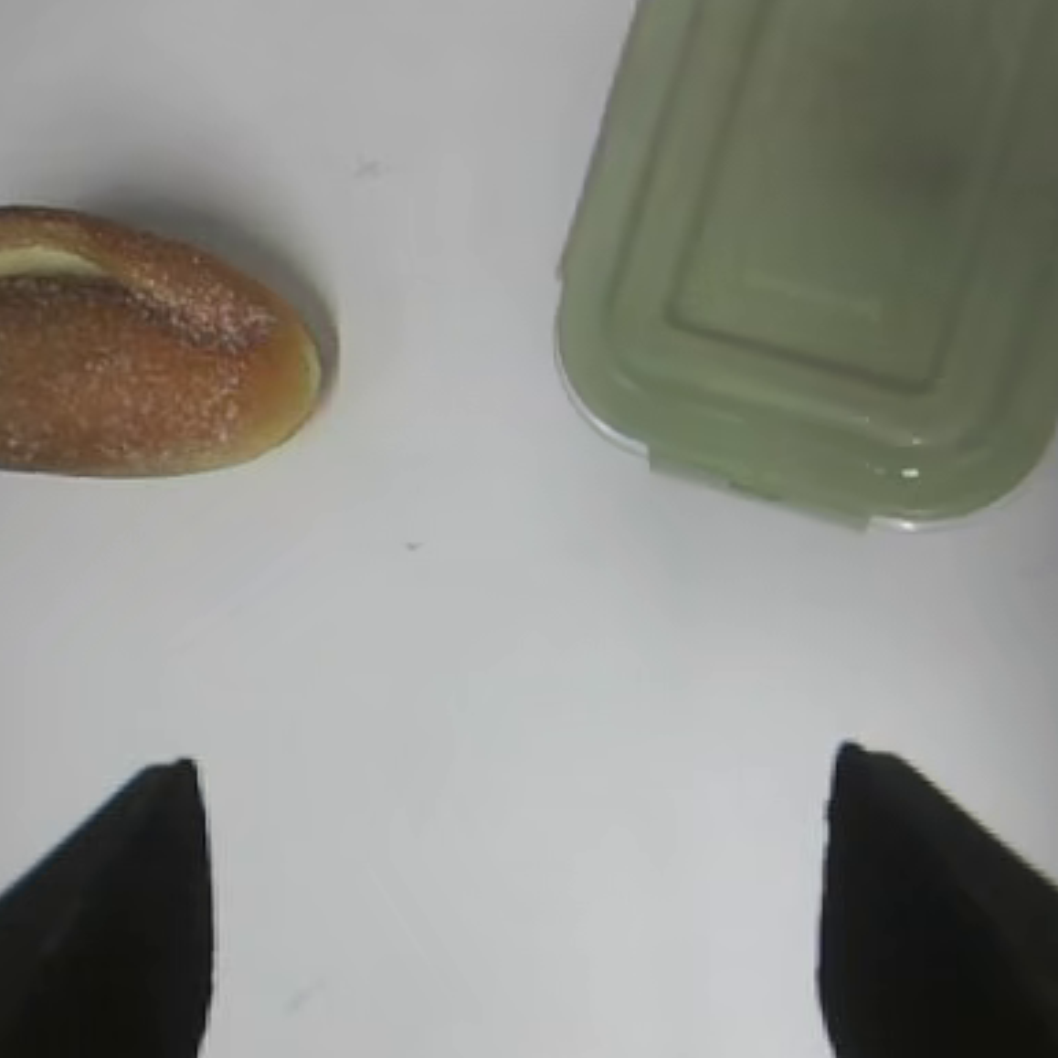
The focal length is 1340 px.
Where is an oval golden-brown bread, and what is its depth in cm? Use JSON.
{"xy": [97, 341], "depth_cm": 30.3}
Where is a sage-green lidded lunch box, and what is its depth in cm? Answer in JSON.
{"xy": [875, 226], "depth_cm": 25.9}
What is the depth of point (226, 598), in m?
0.357
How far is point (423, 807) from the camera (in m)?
0.343
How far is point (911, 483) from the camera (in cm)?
25.9
